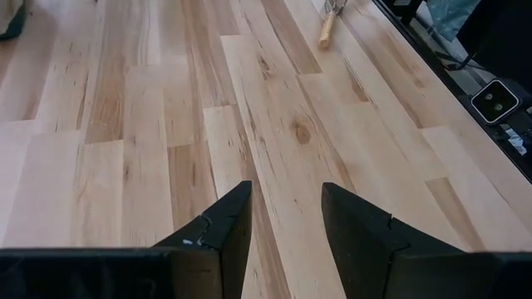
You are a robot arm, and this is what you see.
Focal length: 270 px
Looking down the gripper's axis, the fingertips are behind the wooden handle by 354 mm.
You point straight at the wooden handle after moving 77 mm right and 74 mm up.
